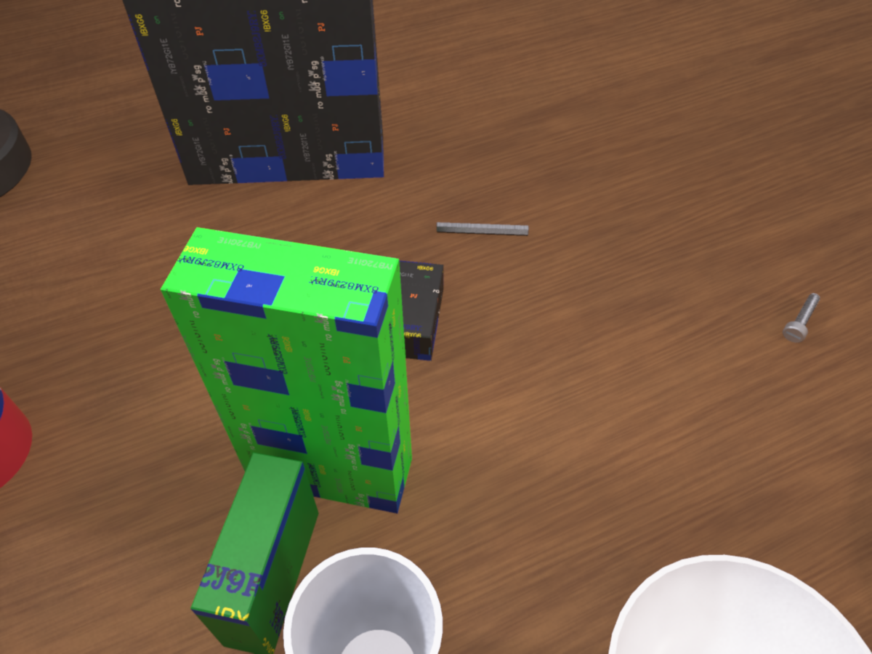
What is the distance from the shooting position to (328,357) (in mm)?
327

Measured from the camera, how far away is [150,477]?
1.528 feet

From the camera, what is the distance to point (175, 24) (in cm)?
51.8

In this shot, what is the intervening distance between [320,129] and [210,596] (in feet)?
1.24

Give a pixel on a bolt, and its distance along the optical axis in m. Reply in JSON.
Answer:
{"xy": [798, 326], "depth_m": 0.518}

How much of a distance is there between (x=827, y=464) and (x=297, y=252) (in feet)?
1.19

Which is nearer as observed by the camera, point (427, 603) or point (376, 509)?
point (427, 603)

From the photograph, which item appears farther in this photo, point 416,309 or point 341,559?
point 416,309

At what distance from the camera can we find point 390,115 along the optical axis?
0.69 metres

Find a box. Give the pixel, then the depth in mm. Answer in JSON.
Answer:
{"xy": [301, 357], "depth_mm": 332}

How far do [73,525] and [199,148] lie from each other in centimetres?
31.1

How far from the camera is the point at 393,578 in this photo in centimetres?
35.6

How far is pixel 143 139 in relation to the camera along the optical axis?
0.67m

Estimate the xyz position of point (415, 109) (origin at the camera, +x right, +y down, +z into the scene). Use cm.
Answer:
(-2.0, -20.7, 69.9)

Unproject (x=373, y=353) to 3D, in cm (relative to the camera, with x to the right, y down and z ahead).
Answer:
(-2.7, 1.1, 31.7)

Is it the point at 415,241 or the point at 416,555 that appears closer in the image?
the point at 416,555

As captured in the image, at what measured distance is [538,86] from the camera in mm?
721

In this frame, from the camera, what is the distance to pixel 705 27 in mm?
785

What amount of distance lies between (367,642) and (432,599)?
0.09 m
